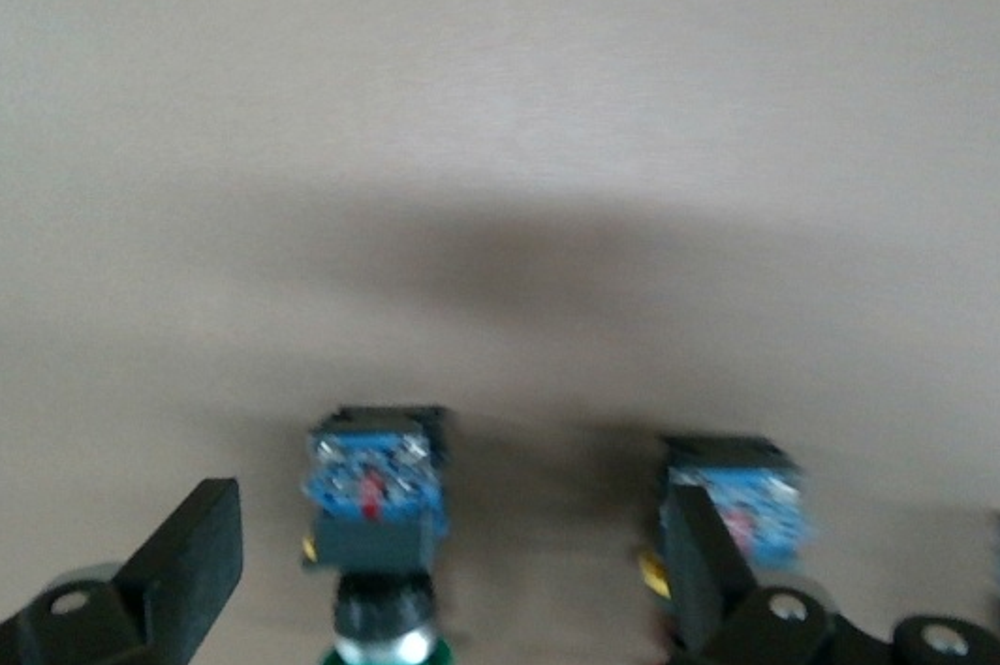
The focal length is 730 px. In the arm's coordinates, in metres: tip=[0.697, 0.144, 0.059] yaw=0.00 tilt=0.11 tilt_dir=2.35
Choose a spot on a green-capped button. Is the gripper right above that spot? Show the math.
Green-capped button: pixel (388, 652)
Going straight down, the gripper lands at: (486, 423)
Offset right in the image ≈ -0.026 m
Offset up in the image ≈ -0.057 m
Image right, in the arm's axes = (cos(yaw), sin(yaw)) = (cos(0.00), sin(0.00)) = (1.000, 0.000)
Image up, in the arm's axes = (-sin(yaw), cos(yaw)) = (0.000, 1.000)
Move = offset right × image right + offset up × image up = -0.026 × (1.000, 0.000) + (-0.057) × (0.000, 1.000) = (-0.026, -0.057) m
Target = tip + move = (0.697, 0.144) + (-0.026, -0.057) = (0.671, 0.087) m
Distance to move = √((-0.026)² + (-0.057)²) = 0.063 m
Lined up (within 0.02 m)? 0.063 ≥ 0.02, so no
